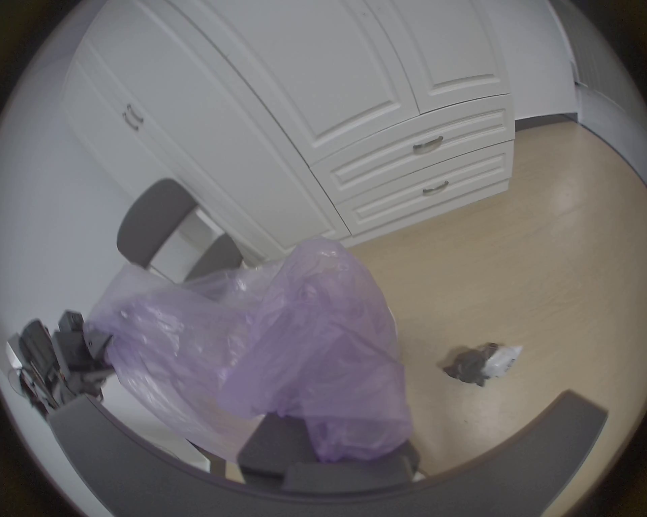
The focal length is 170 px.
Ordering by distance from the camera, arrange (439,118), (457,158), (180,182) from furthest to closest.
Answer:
(180,182)
(457,158)
(439,118)

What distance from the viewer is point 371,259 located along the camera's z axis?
75.7 cm

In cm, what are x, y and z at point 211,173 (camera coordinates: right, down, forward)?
(-41.9, -32.1, 54.7)

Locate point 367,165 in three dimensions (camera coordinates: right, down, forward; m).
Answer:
(0.152, -0.317, 0.540)

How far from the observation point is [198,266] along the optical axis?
2.004 feet

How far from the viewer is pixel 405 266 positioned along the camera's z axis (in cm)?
65.0

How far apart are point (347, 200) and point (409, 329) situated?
0.510 m

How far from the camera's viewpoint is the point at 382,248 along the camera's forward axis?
761 millimetres

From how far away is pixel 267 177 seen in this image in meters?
0.578

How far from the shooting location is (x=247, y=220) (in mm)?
726

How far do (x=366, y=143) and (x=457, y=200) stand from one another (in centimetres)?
47.8

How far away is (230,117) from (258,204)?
1.103 feet

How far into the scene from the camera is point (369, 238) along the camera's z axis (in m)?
0.821

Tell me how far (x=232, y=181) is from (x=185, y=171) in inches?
8.11

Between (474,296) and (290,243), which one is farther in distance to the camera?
(290,243)

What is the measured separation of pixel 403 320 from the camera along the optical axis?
53.8 centimetres

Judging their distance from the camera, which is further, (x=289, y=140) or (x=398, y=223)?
(x=398, y=223)

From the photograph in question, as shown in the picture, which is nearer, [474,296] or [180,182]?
[474,296]

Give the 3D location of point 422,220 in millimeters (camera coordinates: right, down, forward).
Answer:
(452, -174, 722)

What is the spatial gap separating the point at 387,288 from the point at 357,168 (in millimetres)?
449

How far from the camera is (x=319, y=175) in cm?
57.3

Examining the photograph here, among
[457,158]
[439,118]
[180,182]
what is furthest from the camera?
[180,182]

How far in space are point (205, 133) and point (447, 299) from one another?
972 millimetres
